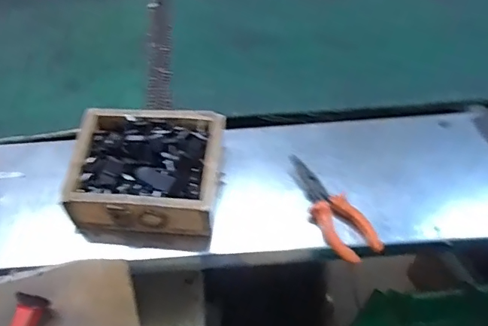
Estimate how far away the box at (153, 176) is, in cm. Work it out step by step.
Endpoints: (64, 178), (221, 178)
Actual size: about 20.5 cm
Size in the image = 221 - 64 = 157 px
Focal length: about 470 px
Depth = focal length * actual size / size in the image = 470 * 20.5 / 157 = 61.4 cm
